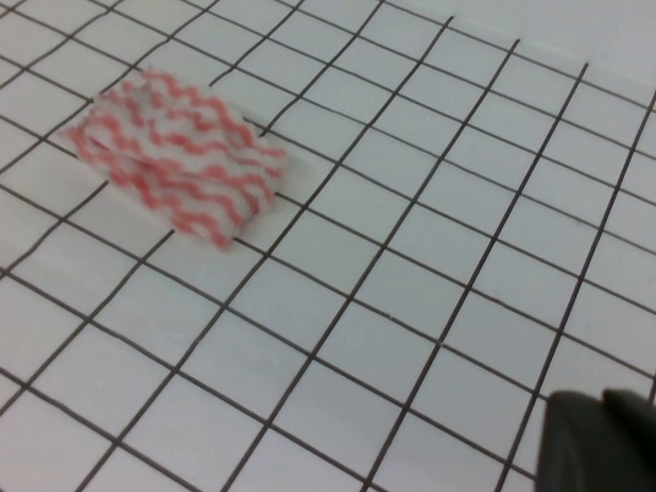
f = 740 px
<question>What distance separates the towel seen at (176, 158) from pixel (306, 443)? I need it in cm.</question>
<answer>16.1</answer>
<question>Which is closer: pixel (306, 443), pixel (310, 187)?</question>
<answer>pixel (306, 443)</answer>
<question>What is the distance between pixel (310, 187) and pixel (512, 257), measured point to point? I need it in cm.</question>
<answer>11.2</answer>
